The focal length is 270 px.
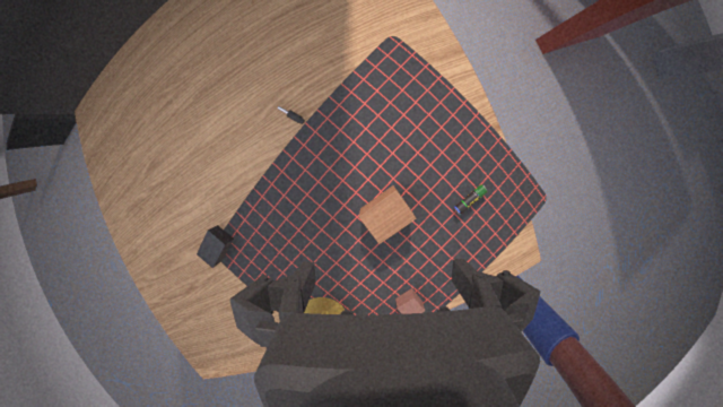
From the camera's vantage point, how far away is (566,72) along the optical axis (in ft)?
3.239

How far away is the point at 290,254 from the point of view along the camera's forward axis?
1.251 ft

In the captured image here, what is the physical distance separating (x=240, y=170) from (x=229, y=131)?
0.059 metres

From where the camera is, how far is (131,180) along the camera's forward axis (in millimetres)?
374

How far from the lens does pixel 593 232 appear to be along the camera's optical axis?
1137mm

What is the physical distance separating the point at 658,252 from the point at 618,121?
117.0 centimetres

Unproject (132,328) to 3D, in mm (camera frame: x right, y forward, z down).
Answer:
(-1838, 1447, 1003)

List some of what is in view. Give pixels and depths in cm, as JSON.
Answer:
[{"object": "block", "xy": [386, 215], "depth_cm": 31.5}, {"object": "battery", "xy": [470, 199], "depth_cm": 34.0}, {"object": "plug", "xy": [293, 115], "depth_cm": 33.3}]

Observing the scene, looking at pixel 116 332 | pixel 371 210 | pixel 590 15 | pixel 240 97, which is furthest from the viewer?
pixel 116 332

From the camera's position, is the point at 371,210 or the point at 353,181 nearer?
the point at 371,210

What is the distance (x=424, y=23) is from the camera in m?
0.310

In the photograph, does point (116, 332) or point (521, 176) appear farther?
point (116, 332)

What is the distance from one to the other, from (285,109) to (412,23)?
8.45 inches

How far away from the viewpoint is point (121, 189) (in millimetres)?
378

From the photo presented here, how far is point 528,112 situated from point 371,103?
1087mm

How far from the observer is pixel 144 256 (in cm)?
40.2

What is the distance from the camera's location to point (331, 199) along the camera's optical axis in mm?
363

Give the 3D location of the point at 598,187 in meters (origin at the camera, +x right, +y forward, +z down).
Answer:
(1.312, 1.088, -0.091)
